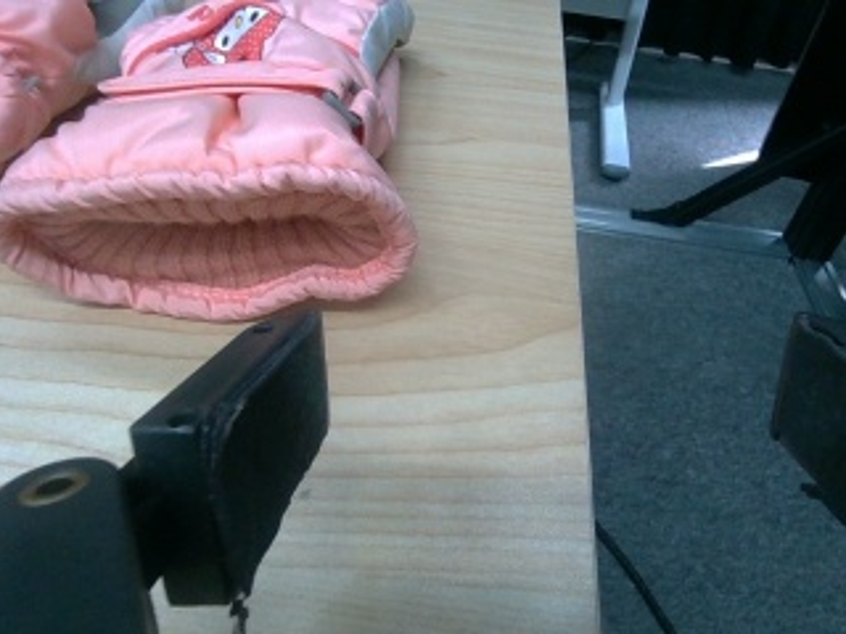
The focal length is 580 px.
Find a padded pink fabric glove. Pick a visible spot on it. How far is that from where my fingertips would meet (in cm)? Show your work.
Where the fingertips would meet: pixel (538, 350), depth ≈ 11.2 cm
Padded pink fabric glove: pixel (204, 204), depth ≈ 13.2 cm
Ahead = object depth - fingertip depth = 13.2 - 11.2 = 2.0 cm
Right of the fingertips ≈ -7.5 cm
Down from the fingertips ≈ -3.2 cm
Straight-line distance = sqrt(ahead^2 + right^2 + down^2) = sqrt(2.0^2 + (-7.5)^2 + (-3.2)^2) = 8.4 cm
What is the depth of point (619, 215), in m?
1.275
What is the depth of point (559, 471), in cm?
13.6
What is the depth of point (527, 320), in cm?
17.0
